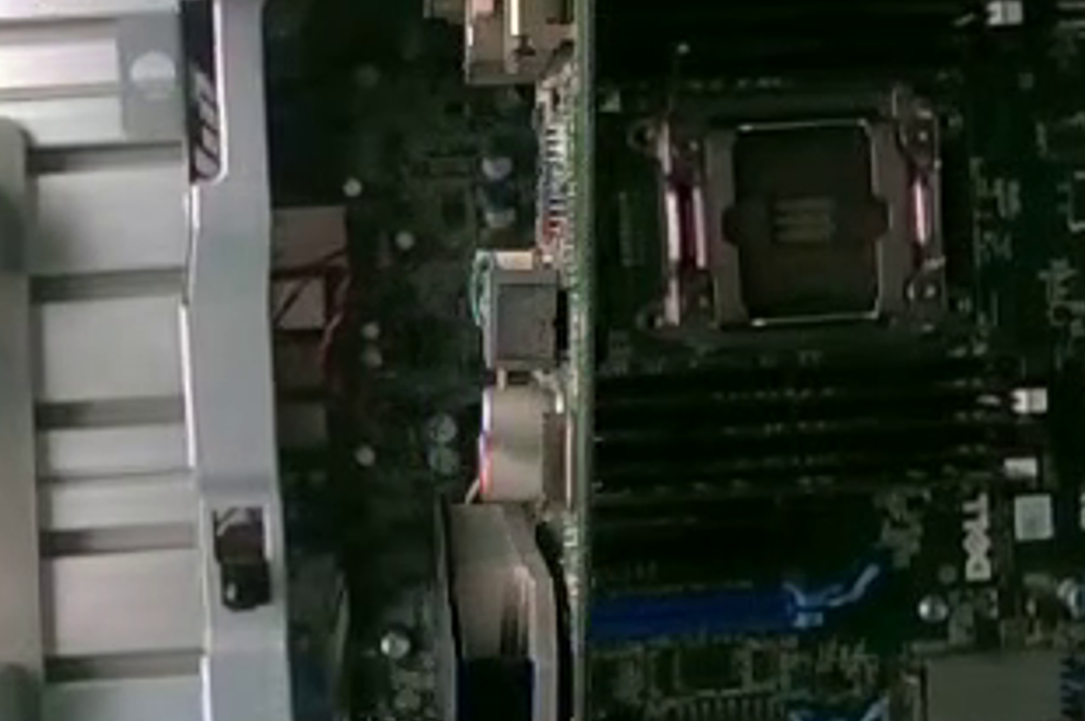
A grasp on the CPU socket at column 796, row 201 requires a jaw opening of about 8.4 cm.
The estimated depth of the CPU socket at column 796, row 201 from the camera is 41.5 cm.
